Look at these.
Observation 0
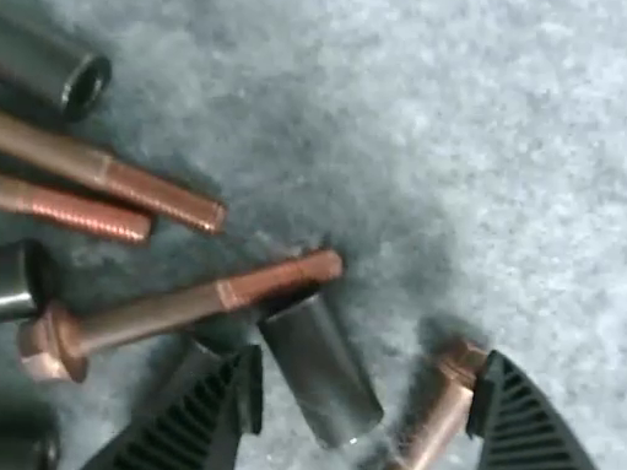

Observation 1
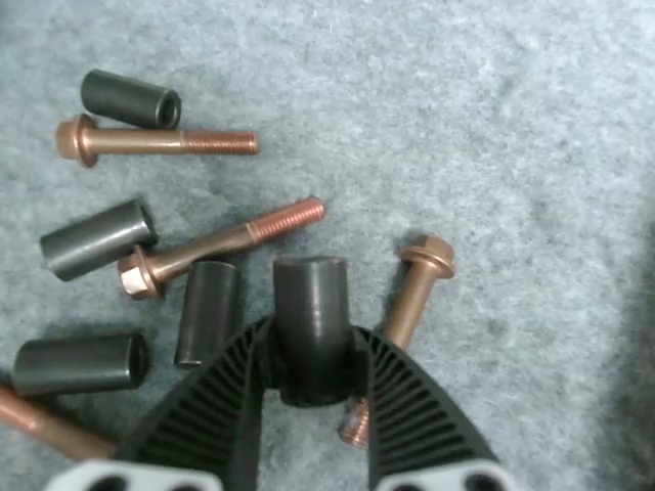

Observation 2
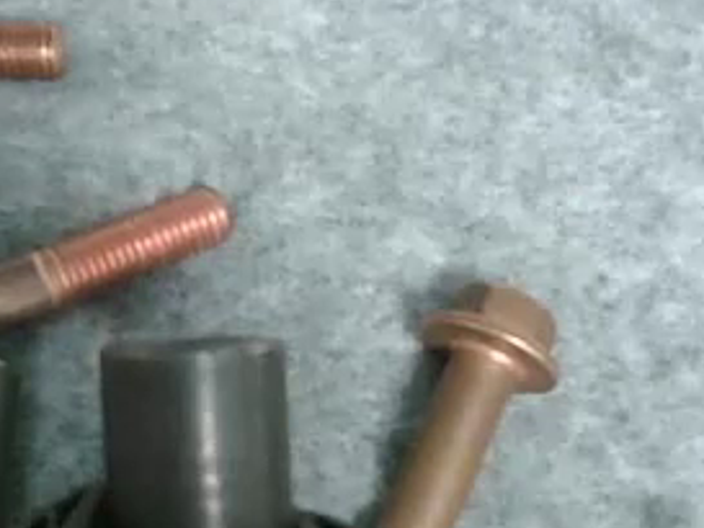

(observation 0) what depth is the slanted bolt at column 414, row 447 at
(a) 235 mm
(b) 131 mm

(b) 131 mm

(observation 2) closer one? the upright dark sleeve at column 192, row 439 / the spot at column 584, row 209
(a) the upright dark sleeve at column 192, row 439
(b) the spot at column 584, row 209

(a) the upright dark sleeve at column 192, row 439

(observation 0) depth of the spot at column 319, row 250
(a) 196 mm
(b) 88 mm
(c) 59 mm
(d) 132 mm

(d) 132 mm

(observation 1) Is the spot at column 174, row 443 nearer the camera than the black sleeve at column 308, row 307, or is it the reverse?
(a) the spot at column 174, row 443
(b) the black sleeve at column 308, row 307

(a) the spot at column 174, row 443

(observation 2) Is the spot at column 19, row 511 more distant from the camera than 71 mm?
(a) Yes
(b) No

(a) Yes

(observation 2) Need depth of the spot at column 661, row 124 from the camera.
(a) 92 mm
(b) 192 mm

(b) 192 mm

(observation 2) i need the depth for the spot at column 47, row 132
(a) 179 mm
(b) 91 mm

(a) 179 mm

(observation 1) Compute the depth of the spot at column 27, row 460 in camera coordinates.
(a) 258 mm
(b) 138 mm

(b) 138 mm

